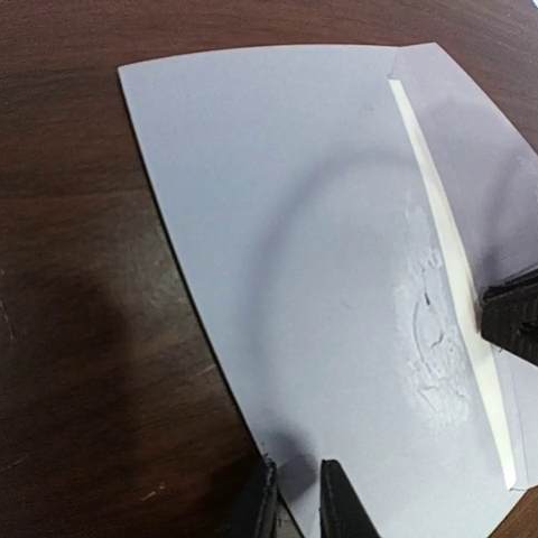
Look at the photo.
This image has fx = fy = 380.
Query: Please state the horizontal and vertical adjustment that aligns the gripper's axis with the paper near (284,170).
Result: Move 0.5 centimeters left and 7.2 centimeters up.
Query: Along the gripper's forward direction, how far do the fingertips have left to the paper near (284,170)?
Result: 4.6 centimeters in the pointing direction.
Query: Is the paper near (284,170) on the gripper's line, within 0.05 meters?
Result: No
